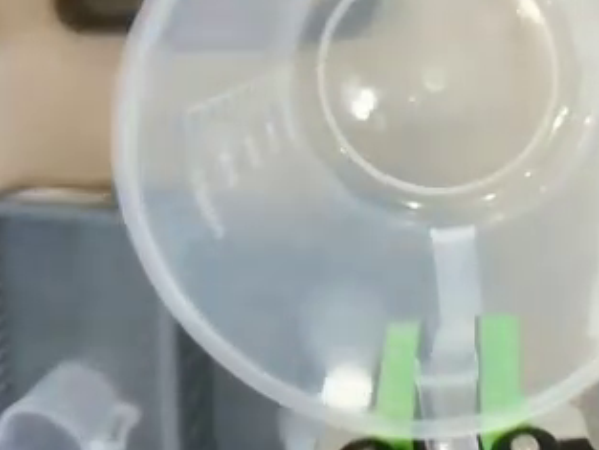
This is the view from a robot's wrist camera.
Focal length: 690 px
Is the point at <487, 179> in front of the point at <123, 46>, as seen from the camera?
Yep.
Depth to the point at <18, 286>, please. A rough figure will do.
664 millimeters.
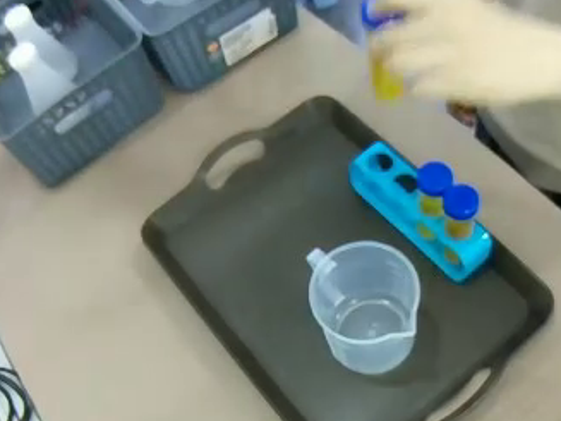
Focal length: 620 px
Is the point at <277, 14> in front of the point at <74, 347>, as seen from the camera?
Nope.
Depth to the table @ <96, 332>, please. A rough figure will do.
688 millimeters.
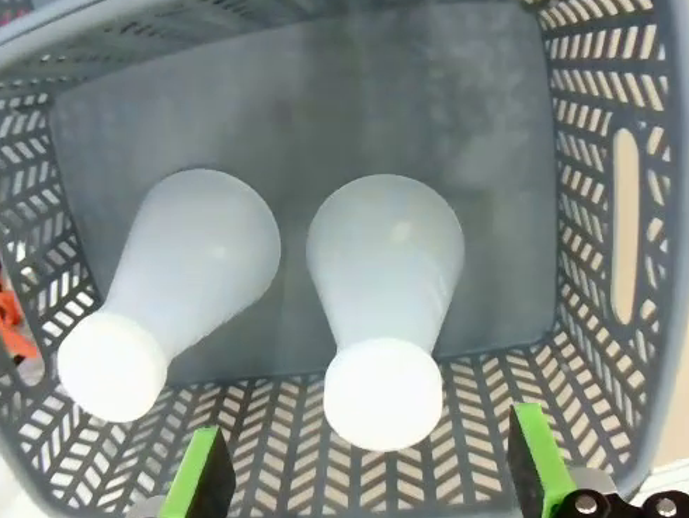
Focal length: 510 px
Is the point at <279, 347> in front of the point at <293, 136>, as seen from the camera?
Nope.
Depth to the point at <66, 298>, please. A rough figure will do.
270 millimeters.
